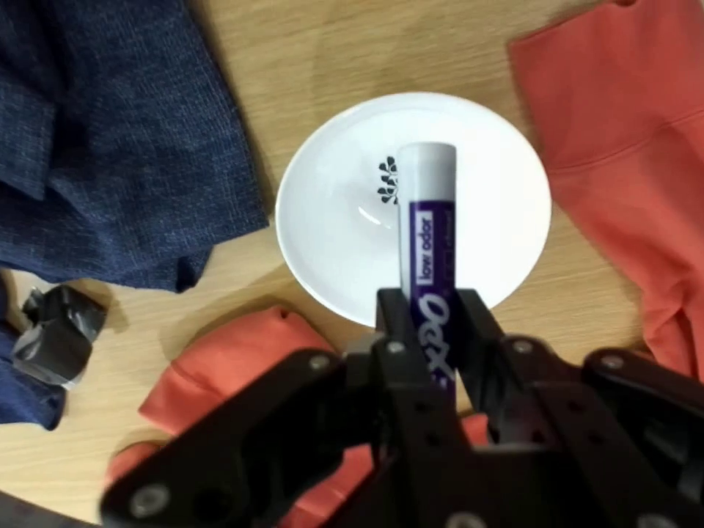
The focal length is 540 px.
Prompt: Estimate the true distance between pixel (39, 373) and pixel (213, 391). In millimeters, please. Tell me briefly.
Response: 131 mm or so.

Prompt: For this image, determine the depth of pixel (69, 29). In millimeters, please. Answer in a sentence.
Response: I'd say 300 mm.

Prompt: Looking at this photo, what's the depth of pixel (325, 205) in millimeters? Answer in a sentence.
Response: Pixel (325, 205) sits about 339 mm away.

